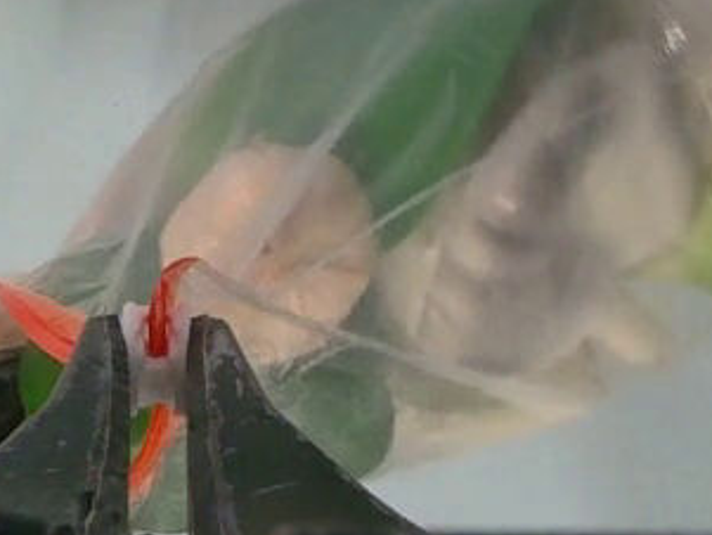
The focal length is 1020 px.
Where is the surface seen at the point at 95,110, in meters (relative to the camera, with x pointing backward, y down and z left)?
(-0.455, -0.073, 0.120)

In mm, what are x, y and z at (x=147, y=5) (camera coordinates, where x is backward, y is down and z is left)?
(-445, -118, 94)

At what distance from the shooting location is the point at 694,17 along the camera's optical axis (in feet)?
1.293

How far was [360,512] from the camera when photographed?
83mm

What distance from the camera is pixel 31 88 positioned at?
1.504ft

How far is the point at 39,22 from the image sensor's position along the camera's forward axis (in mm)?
454

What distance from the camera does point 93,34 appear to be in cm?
45.0

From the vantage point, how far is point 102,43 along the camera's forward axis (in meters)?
0.451

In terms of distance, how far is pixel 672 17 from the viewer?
1.284ft

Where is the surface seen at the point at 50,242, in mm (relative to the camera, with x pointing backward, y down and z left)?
(-466, -12, 145)

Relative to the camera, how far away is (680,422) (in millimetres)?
433

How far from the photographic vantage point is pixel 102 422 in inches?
3.91
